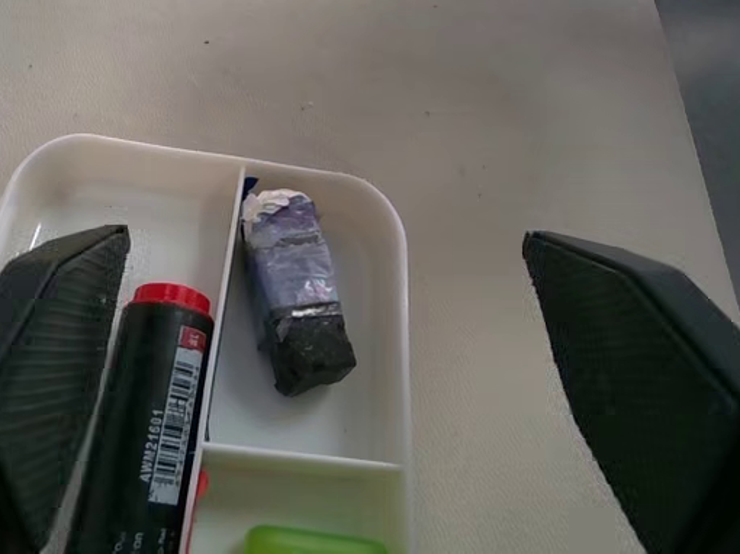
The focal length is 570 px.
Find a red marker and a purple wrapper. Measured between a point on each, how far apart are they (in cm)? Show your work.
Red marker: at (151, 411), depth ≈ 10.9 cm
Purple wrapper: at (293, 293), depth ≈ 12.9 cm
Difference in the image plane ≈ 3.4 cm
Depth difference = 12.9 − 10.9 = 2.0 cm
Total distance = √(difference in the image plane² + depth difference²) = √(3.4² + 2.0²) = 3.9 cm
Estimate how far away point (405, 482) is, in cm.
11.8
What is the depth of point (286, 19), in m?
0.18
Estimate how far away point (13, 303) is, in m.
0.07
